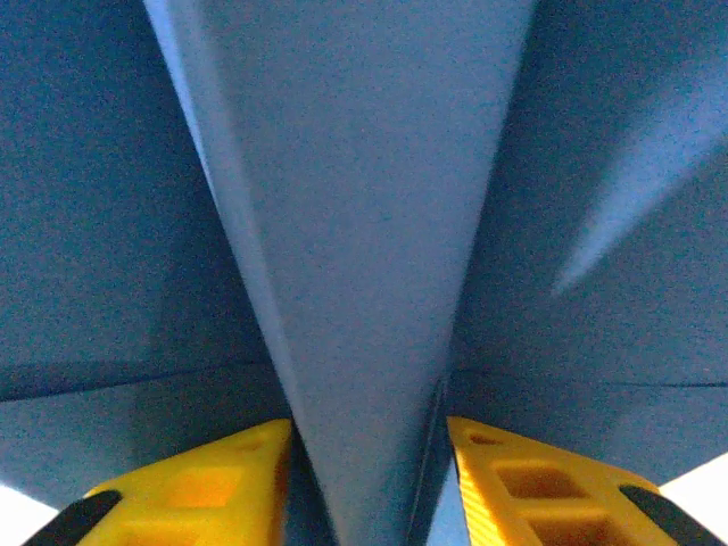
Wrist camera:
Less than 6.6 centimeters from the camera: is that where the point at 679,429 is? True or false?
false

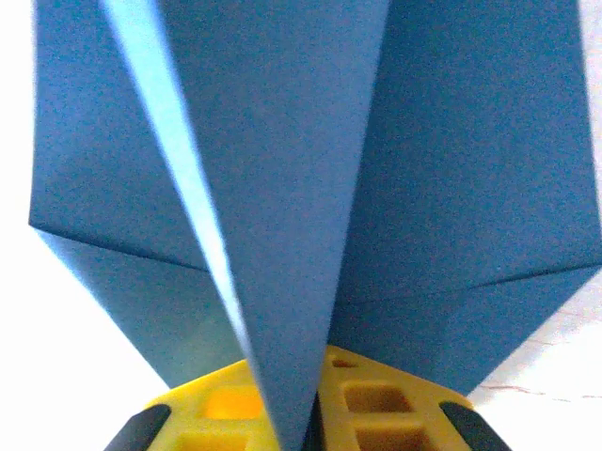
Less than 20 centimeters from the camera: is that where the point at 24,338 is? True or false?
true

